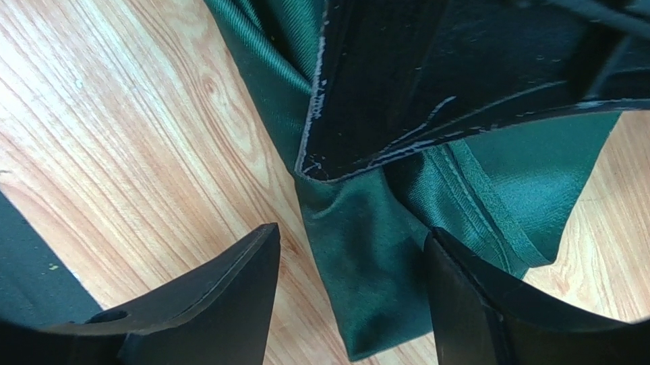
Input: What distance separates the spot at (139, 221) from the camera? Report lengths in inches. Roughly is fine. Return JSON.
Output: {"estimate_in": 6}
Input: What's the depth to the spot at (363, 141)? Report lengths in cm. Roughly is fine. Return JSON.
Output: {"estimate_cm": 13}
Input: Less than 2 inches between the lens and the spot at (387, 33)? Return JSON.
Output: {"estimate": false}
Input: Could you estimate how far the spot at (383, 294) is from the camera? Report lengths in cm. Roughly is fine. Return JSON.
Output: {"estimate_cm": 18}
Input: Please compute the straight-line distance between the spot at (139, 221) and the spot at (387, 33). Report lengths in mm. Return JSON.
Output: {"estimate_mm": 111}
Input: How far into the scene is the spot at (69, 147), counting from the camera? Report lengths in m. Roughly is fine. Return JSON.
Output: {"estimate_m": 0.15}
